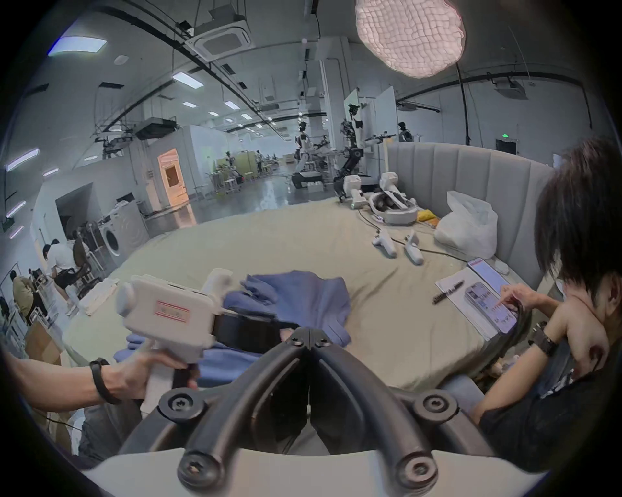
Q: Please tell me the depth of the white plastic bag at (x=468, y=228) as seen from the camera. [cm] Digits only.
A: 46.5
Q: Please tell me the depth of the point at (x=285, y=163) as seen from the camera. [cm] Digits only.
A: 655.3
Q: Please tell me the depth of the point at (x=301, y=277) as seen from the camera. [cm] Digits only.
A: 47.8
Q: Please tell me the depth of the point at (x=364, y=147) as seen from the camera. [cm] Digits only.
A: 239.1
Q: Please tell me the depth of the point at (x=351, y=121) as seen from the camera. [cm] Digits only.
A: 230.4
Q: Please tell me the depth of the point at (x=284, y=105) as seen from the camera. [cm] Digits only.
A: 607.5
